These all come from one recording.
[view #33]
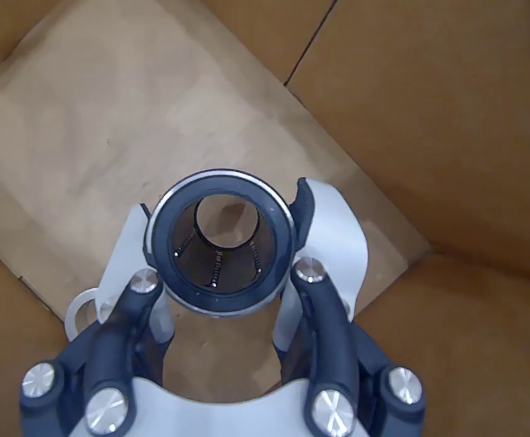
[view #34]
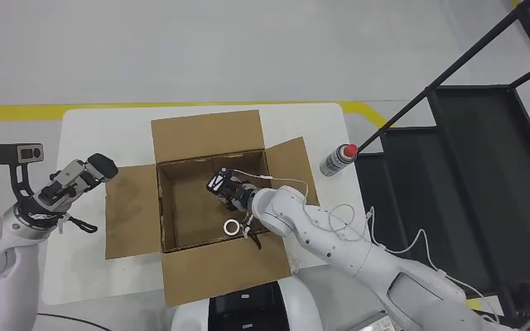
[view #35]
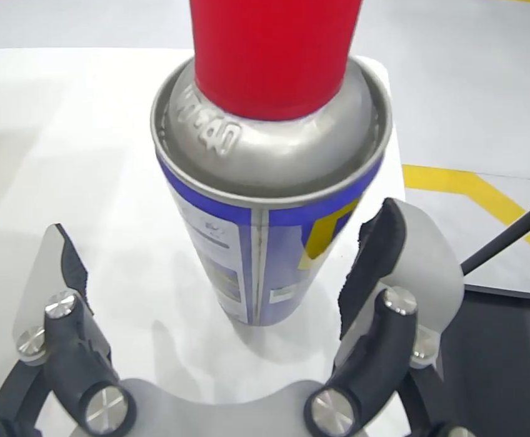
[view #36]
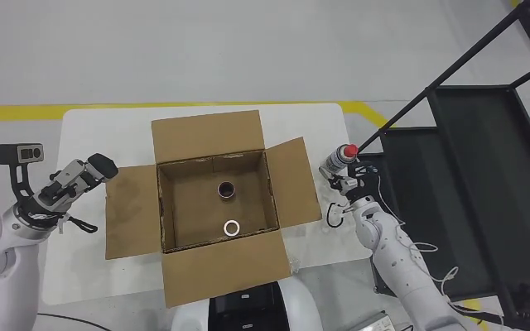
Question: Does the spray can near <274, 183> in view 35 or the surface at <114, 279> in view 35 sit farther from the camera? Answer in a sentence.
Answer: The surface at <114, 279> in view 35 sits farther back.

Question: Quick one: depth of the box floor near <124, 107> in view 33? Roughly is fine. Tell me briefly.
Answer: About 180 mm.

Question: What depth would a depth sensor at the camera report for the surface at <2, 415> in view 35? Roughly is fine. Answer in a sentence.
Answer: I'd say 62 mm.

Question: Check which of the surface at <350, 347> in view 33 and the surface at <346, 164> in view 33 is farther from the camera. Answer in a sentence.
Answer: The farther one is the surface at <346, 164> in view 33.

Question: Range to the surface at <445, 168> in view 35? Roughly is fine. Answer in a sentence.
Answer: The surface at <445, 168> in view 35 sits about 1044 mm away.

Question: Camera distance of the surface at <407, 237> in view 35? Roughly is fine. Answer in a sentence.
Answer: The surface at <407, 237> in view 35 sits about 87 mm away.

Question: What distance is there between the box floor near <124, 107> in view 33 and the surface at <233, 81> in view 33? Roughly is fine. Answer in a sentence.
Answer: It's about 72 mm.

